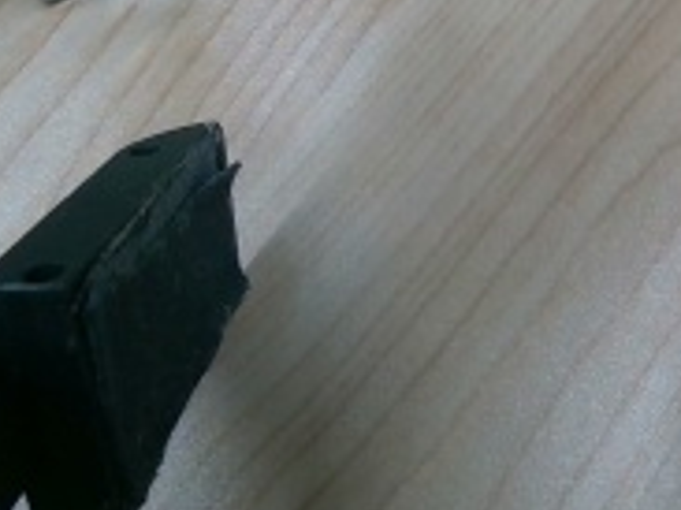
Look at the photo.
Query: How far does the camera sit from the spot at 165,5? Use centimeters. Number only.
Result: 12.5
Query: Checking: how far is the spot at 210,299 from my camera right now? Use centimeters. Number only.
Result: 9.0
Query: Tell me how far into the scene the spot at 120,269 sits, measured from the camera. Use centimeters. Number only.
Result: 7.2
Query: depth of the spot at 139,50
Use centimeters. Number only.
Result: 12.2
Query: please estimate depth for the spot at 57,94
Use centimeters. Number only.
Result: 12.1
Query: Which has the larger depth value, the spot at 515,400 or the spot at 91,284?
Result: spot at 515,400
Query: Any idea how far the spot at 515,400 is from the spot at 57,94? Use centimeters. Number only.
Result: 7.7
